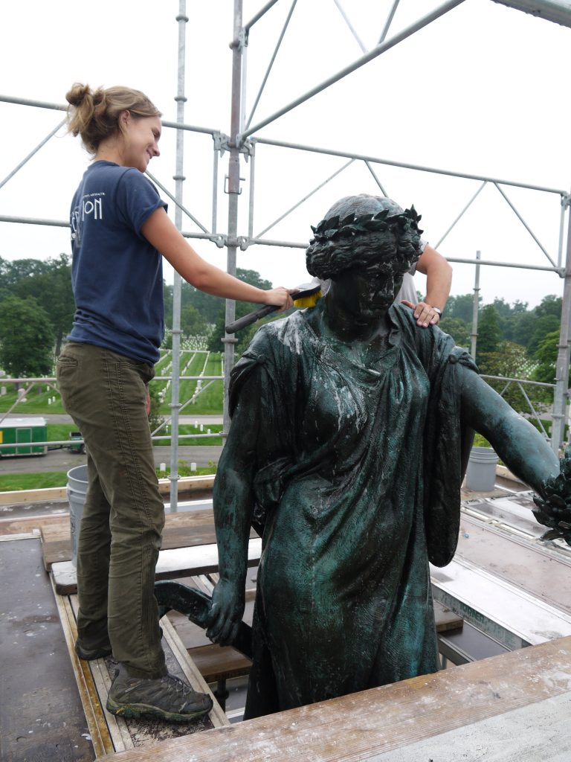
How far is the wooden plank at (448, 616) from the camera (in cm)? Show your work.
Opposite edges: (438, 602), (438, 633)
Actual size ≈ 16.7 cm
Size in pixels = 633 − 602 = 31 px
Focal length ≈ 640 px
Depth = focal length × actual size ÷ size in pixels = 640 × 16.7 ÷ 31 = 344.8 cm
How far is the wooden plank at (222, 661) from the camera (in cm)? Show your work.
Opposite edges: (198, 670), (248, 659)
Actual size ≈ 23.9 cm
Size in pixels = √((248 − 198)² + (670 − 659)²) = 51 px
Depth = focal length × actual size ÷ size in pixels = 640 × 23.9 ÷ 51 = 299.9 cm
